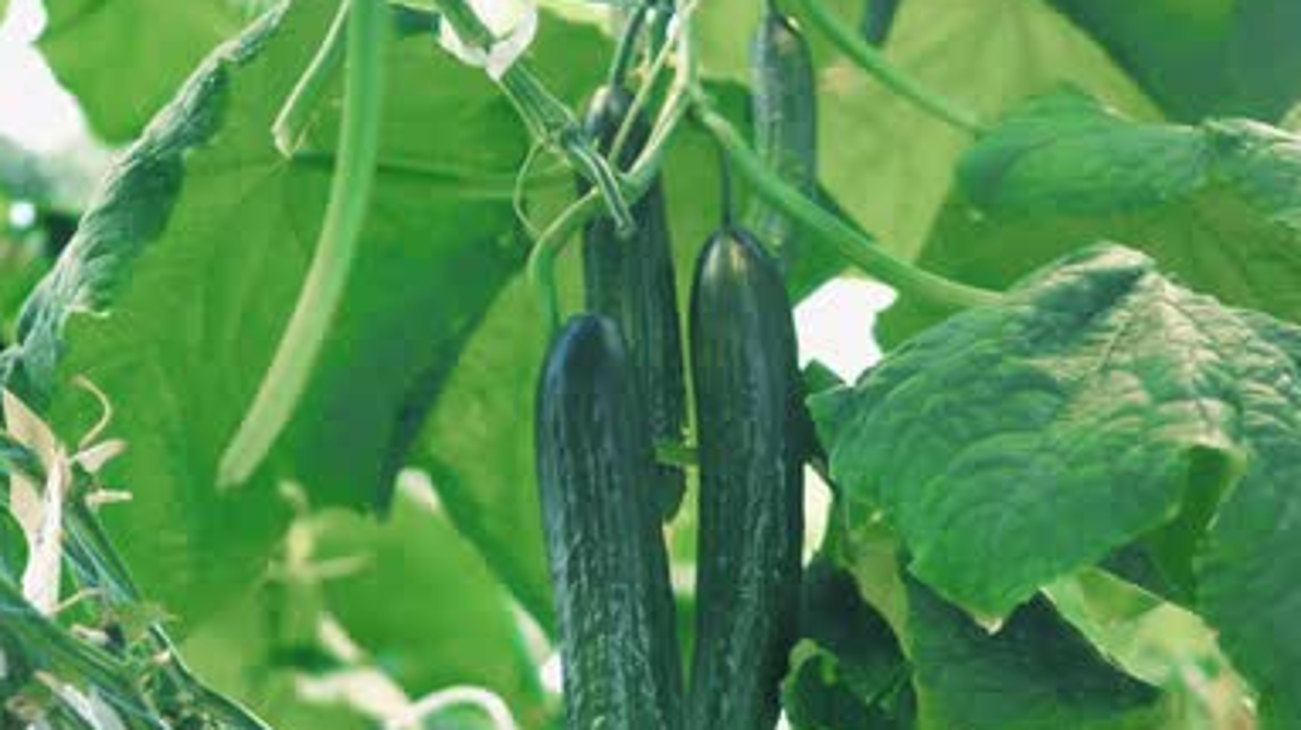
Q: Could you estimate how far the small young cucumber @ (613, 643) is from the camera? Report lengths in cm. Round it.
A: 101 centimeters.
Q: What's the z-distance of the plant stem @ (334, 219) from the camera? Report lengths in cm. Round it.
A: The camera is 74 centimeters from the plant stem @ (334, 219).
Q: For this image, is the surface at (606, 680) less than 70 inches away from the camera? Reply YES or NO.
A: YES.
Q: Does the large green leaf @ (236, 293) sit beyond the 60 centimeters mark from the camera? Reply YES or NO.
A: YES.
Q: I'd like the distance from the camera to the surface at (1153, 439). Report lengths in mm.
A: About 934 millimeters from the camera.
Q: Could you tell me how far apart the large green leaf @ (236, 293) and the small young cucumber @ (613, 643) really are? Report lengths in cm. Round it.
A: My estimate is 25 centimeters.
